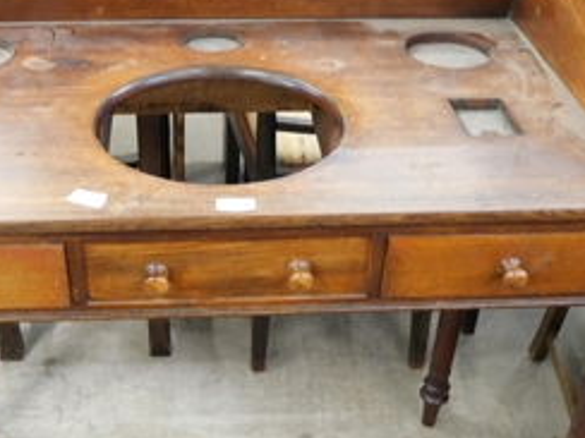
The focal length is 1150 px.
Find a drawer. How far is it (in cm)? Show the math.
Position in the image: (226, 269)
Endpoints: (87, 274), (365, 266)
Size in the image = sqrt((365 - 87)**2 + (274 - 266)**2) = 278 px
Real size ~ 29.2 cm
Depth = focal length * real size / size in the image = 1150 * 29.2 / 278 = 120.8 cm
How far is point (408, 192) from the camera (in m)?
1.196
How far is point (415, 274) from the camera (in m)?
1.219
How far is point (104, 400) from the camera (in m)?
1.888
